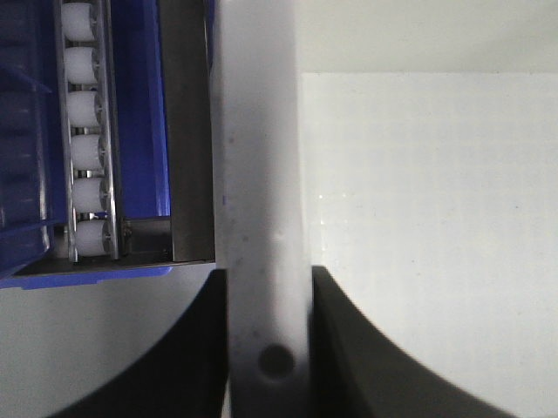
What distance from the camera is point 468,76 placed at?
1.027 ft

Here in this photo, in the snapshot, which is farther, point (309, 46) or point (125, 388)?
point (309, 46)

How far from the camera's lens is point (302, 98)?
0.988 ft

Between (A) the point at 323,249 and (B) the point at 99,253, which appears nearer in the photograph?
(A) the point at 323,249

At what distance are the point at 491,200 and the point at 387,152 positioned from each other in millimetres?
83

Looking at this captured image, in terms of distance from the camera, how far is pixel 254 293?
0.287 feet

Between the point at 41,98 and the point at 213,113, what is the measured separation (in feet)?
0.42

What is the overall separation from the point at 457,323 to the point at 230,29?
28.8 cm

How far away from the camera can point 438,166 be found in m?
0.31

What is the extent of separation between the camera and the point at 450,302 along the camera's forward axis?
0.31 metres

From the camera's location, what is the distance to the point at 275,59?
0.299 ft

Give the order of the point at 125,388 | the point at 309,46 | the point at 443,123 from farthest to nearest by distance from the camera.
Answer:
1. the point at 443,123
2. the point at 309,46
3. the point at 125,388

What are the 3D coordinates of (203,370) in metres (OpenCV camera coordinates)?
(-0.011, 0.031, 0.076)

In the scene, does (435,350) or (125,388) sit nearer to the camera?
(125,388)

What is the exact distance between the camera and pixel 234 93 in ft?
0.30

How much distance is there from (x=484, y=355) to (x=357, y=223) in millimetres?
129

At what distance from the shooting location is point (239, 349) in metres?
0.09

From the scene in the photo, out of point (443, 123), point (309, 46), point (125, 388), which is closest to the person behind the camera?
point (125, 388)

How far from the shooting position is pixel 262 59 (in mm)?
91

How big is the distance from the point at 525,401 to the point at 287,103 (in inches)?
12.51

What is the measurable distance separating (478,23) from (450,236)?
0.14 metres

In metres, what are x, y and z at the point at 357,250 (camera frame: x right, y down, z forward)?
(0.063, 0.040, 0.302)

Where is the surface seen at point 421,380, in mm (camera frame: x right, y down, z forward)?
(24, 29, 68)
